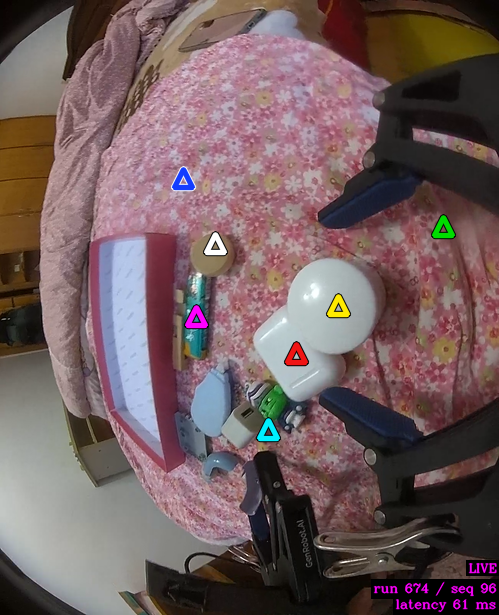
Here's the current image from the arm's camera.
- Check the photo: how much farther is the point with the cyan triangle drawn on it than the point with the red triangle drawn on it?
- Around 4.2 centimeters
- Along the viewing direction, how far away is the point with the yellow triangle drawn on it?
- Around 9.1 centimeters
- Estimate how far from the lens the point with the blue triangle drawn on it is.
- Around 18.7 centimeters
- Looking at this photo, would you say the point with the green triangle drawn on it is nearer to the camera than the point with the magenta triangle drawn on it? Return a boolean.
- True
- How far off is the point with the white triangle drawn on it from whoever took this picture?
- Around 16.2 centimeters
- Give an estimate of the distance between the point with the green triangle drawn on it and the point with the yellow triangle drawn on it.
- Around 6.7 centimeters
